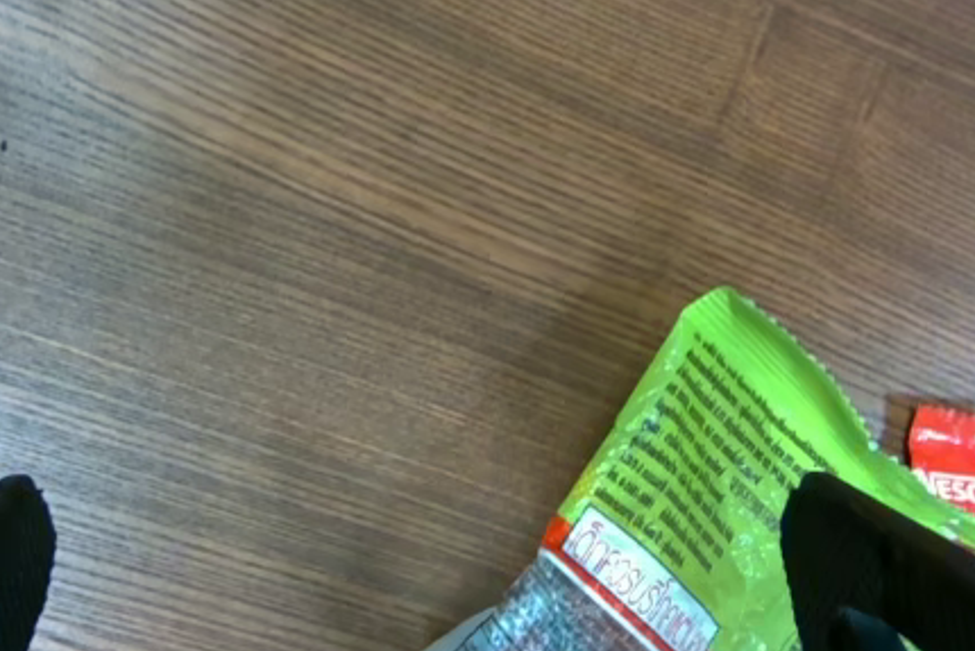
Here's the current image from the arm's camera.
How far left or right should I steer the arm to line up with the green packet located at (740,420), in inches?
It comes to 3.0 inches right.

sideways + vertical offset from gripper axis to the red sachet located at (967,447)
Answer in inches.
Move the gripper 6.0 inches right and 2.6 inches down.

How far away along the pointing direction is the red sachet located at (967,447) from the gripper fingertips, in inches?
Looks like 3.5 inches.

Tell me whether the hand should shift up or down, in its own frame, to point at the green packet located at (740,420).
It's down.

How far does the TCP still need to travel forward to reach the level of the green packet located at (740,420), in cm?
Approximately 6.7 centimeters.

